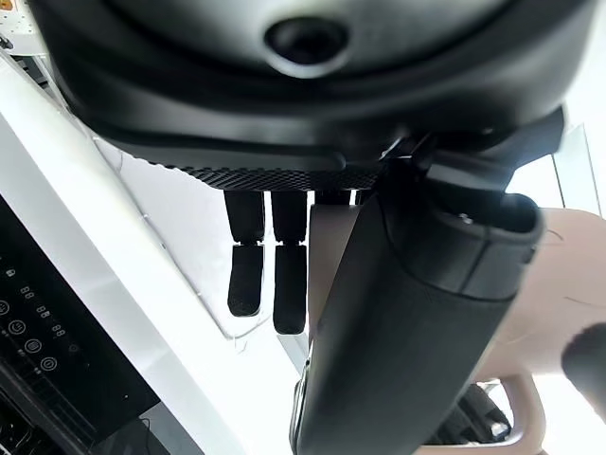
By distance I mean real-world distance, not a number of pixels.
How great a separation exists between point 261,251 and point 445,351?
0.104m

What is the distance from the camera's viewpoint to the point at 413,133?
0.180 ft

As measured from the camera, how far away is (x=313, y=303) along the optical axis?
102 mm

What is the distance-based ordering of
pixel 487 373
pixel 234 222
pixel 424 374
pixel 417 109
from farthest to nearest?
pixel 234 222 > pixel 487 373 > pixel 424 374 > pixel 417 109

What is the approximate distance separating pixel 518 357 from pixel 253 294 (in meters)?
0.113

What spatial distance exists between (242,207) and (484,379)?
12.1cm

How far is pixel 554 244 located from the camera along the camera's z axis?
100mm

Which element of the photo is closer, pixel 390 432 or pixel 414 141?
pixel 414 141

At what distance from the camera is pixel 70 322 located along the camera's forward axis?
30.6 centimetres

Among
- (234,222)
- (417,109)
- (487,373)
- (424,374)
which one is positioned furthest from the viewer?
(234,222)

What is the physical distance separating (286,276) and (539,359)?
0.107 metres

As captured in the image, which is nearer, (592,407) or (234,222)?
(592,407)

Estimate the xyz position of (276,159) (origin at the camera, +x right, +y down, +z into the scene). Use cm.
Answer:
(-0.8, -1.7, 6.1)

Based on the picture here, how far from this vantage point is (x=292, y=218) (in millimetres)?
141

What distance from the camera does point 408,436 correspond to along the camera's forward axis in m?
0.080

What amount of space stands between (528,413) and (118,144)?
0.455ft

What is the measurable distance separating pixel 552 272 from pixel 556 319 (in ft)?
0.052

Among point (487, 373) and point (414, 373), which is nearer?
point (414, 373)

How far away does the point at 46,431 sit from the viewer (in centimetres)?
30.7

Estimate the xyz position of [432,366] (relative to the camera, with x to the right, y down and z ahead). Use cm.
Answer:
(2.8, 3.1, 6.9)

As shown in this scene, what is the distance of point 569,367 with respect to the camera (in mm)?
92

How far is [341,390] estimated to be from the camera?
0.262 feet

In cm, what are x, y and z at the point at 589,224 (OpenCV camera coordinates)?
(10.0, -0.5, 10.4)
